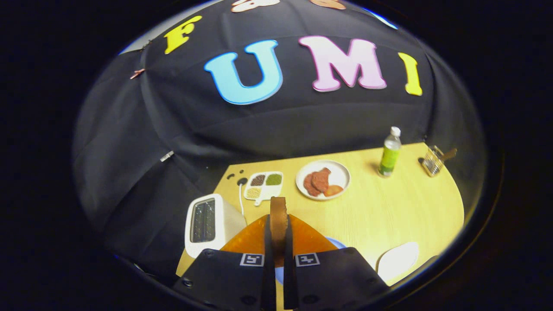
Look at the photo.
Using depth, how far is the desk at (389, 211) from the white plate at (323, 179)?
272 mm
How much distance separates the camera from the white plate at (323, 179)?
485 mm
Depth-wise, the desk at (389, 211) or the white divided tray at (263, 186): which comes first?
the desk
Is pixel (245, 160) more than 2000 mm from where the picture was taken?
no
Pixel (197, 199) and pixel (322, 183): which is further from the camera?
pixel (322, 183)
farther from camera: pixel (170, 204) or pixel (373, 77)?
pixel (170, 204)
